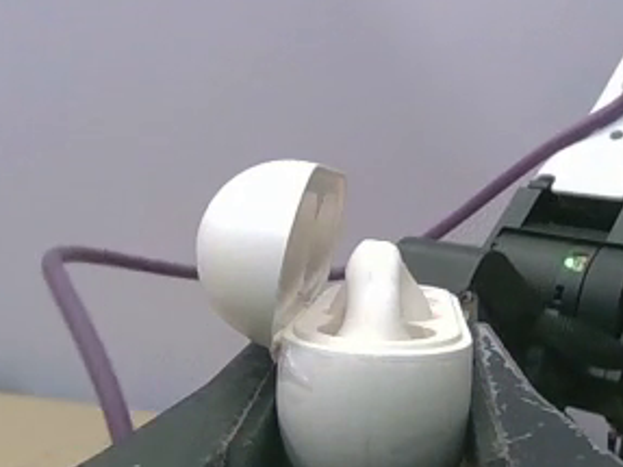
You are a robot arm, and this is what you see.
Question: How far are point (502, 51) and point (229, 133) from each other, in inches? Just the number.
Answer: 11.4

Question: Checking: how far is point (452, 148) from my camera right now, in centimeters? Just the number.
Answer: 79.8

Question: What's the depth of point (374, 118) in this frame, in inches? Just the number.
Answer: 32.3

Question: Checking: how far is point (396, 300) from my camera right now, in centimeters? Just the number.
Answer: 11.6

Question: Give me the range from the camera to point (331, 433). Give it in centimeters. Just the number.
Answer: 10.2

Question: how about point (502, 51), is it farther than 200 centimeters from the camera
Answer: no

